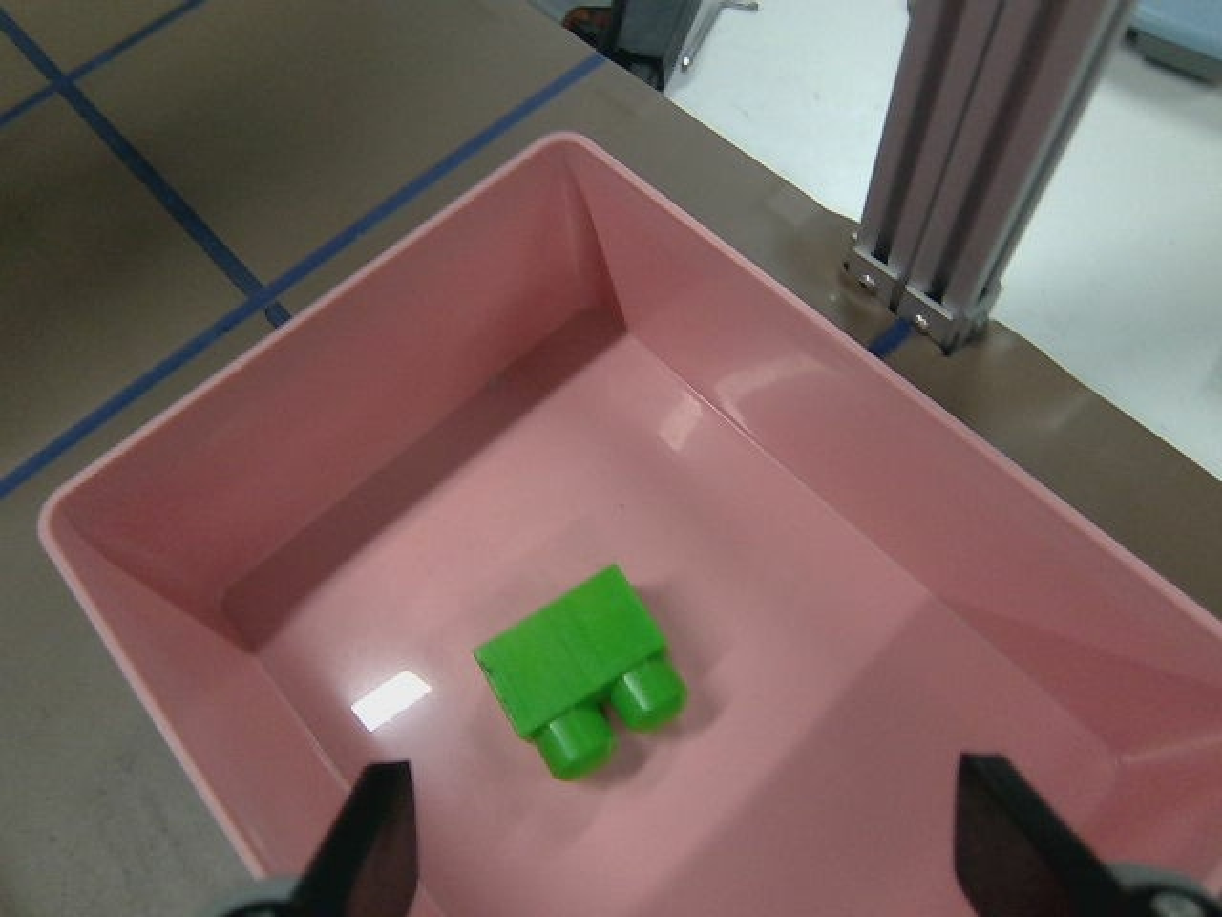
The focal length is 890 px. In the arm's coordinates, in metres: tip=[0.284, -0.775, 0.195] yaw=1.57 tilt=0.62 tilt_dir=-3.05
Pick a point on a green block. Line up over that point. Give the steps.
Green block: at (587, 650)
Going straight down, the gripper lands at: (688, 862)
Error right in the picture ≈ -0.033 m
Error up in the picture ≈ 0.068 m
Picture right, in the arm's axes = (cos(yaw), sin(yaw)) = (cos(1.57), sin(1.57)) = (0.001, 1.000)
Picture up, in the arm's axes = (-sin(yaw), cos(yaw)) = (-1.000, 0.001)
Move = error right × picture right + error up × picture up = -0.033 × (0.001, 1.000) + 0.068 × (-1.000, 0.001) = (-0.068, -0.033) m
Goal = tip + move = (0.284, -0.775) + (-0.068, -0.033) = (0.216, -0.808) m
Distance to move = √((-0.068)² + (-0.033)²) = 0.076 m
Lined up to begin with (within 0.02 m)? 0.076 ≥ 0.02, so no
